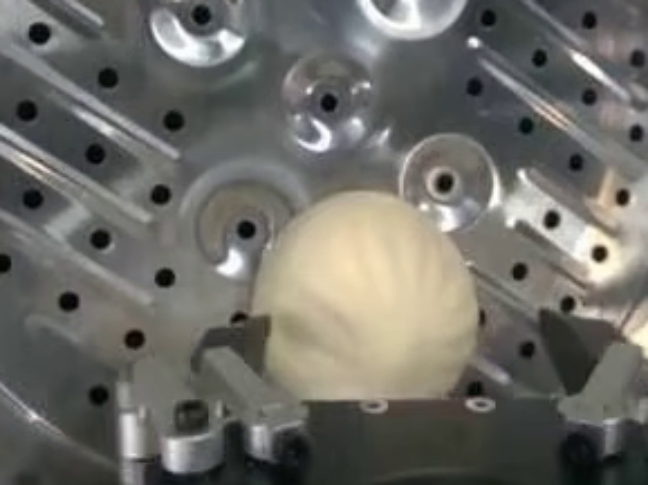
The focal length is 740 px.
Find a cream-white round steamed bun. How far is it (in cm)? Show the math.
Pixel: (366, 304)
Edge pixels: (254, 295), (474, 295)
Size in pixels = 474 − 254 = 220 px
Real size ≈ 7.4 cm
Depth = focal length × real size / size in pixels = 740 × 7.4 / 220 = 24.9 cm
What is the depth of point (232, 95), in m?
0.248
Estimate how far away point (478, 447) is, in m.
0.150
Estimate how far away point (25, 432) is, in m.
0.237
